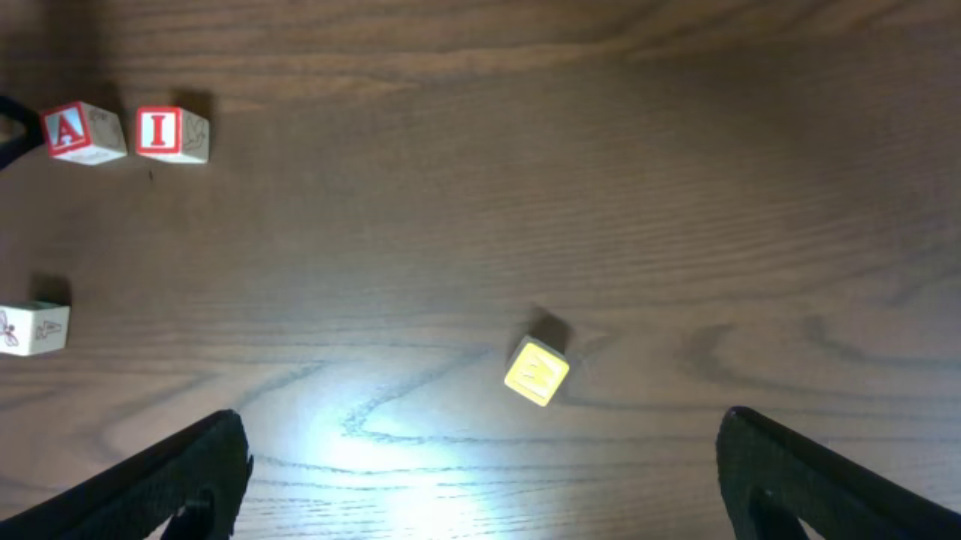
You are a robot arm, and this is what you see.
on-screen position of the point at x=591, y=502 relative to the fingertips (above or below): Below.
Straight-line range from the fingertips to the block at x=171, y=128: 310 mm.
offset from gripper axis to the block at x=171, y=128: Left 193 mm, up 25 mm.
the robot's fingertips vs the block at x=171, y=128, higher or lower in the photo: Lower.
